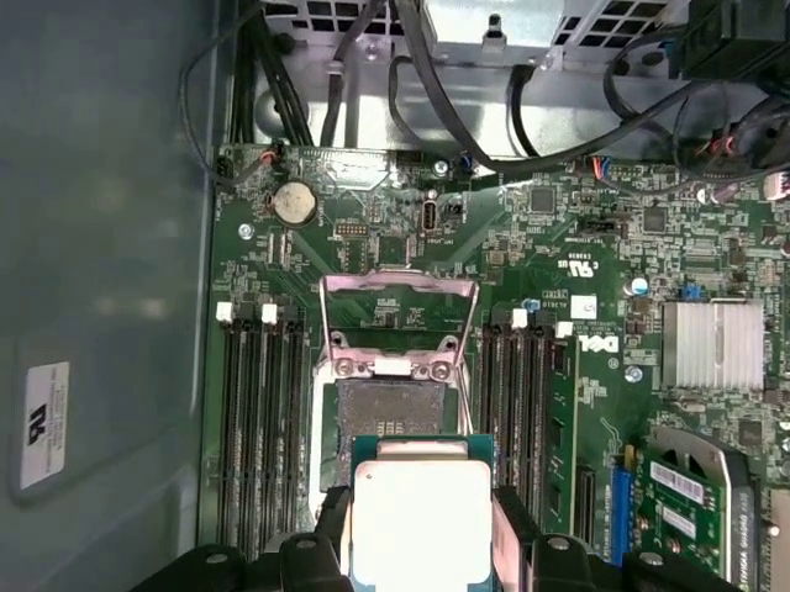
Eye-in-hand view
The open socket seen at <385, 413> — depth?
Around 23.7 cm.
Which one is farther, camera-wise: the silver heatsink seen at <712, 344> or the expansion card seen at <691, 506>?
The silver heatsink.
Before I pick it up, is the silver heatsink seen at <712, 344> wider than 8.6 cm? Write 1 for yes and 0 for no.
0
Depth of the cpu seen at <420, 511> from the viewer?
Around 15.0 cm.
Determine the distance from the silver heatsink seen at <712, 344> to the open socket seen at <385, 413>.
Around 16.2 cm.
